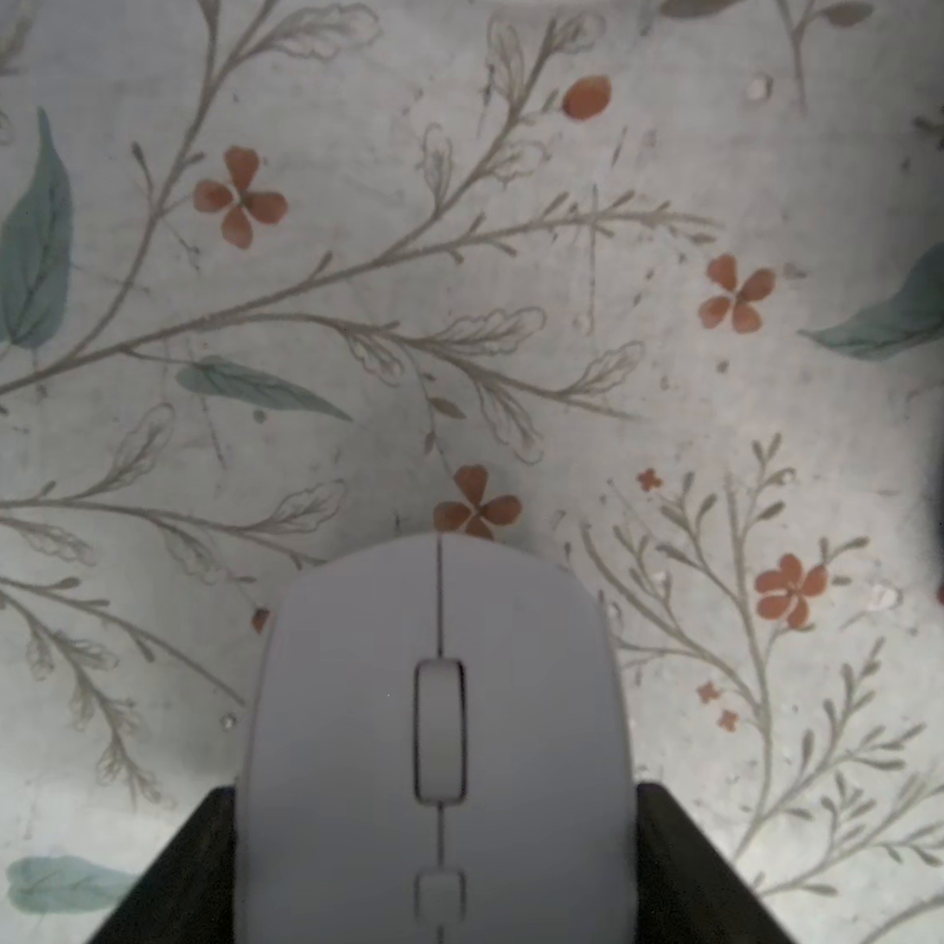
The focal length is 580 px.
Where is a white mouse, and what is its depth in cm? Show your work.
Location: (438, 800)
Endpoints: (245, 770), (630, 770)
Apparent size = 630 - 245 = 385 px
Actual size ≈ 5.3 cm
Depth = focal length * actual size / apparent size = 580 * 5.3 / 385 = 8.0 cm
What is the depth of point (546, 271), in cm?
9.7
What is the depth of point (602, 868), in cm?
7.7
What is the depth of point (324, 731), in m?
0.078
